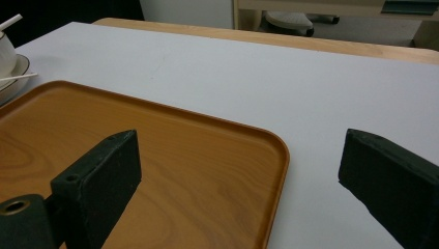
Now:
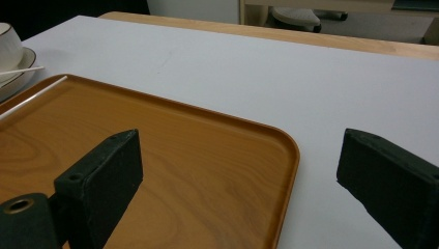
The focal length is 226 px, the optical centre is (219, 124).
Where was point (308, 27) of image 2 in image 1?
[300, 31]
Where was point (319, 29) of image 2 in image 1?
[312, 33]
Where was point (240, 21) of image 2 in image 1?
[234, 25]
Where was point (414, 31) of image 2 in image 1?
[404, 34]
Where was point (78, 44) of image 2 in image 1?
[72, 50]
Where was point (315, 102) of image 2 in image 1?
[305, 104]
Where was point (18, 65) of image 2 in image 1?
[11, 72]
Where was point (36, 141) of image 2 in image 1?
[30, 148]
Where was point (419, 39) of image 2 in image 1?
[409, 42]
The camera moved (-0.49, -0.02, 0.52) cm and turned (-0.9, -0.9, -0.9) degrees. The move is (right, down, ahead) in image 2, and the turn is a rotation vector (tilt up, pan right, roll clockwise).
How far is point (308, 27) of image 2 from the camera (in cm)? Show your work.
Same point in image 1: (300, 31)
Lens distortion: small
With the camera's turn undone = (300, 31) rotated by (0.9, 0.9, 0.9) degrees = (306, 28)
Disparity in x = 306 - 308 = -2 px, too small to triangulate
Estimated depth ≈ 158.3 cm
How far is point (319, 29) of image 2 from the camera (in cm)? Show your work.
Same point in image 1: (312, 33)
Lens distortion: small
With the camera's turn undone = (312, 33) rotated by (0.9, 0.9, 0.9) degrees = (318, 30)
Disparity in x = 318 - 319 = -1 px, too small to triangulate
Estimated depth ≈ 158.1 cm
